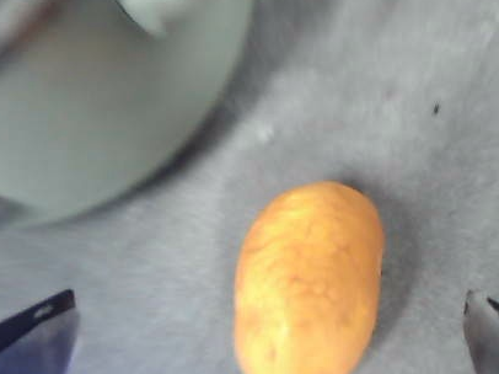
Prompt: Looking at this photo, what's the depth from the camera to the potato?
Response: 0.197 metres

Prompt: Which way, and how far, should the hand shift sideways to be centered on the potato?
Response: 0.012 metres to the right

